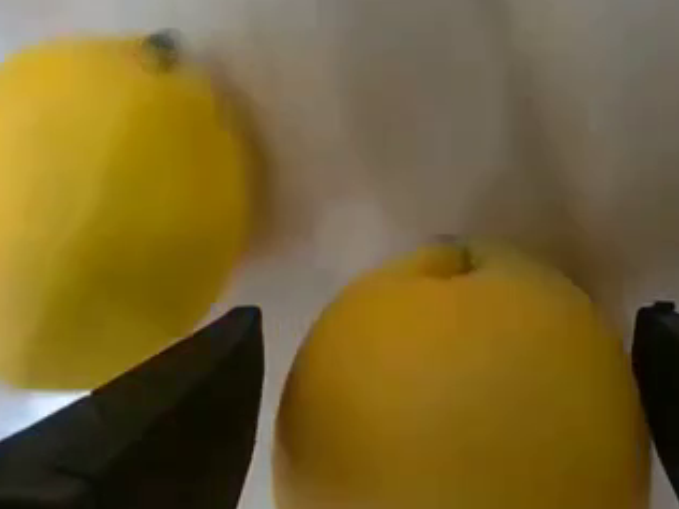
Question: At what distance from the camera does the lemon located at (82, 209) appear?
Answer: 10.1 cm

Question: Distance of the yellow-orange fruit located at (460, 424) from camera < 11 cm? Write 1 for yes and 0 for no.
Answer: 1

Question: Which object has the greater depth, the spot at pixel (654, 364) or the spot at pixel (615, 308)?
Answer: The spot at pixel (615, 308)

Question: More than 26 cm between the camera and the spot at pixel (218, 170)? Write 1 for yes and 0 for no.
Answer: 0

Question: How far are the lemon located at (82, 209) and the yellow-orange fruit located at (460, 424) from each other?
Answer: 6.0 cm

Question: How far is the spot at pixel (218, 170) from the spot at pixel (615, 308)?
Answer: 7.2 cm

